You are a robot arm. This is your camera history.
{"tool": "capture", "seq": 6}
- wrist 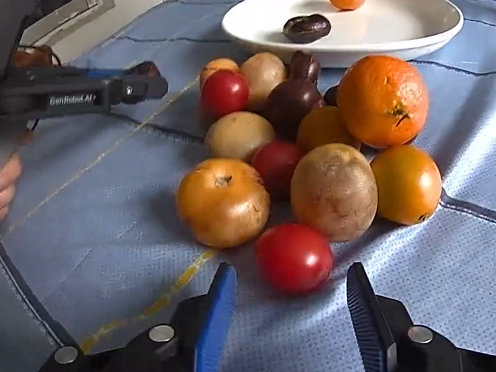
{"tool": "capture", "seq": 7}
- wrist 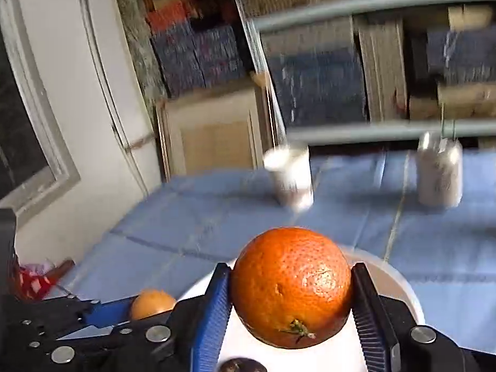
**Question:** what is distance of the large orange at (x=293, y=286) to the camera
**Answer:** 0.102 m

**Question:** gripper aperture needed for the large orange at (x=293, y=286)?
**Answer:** 0.041 m

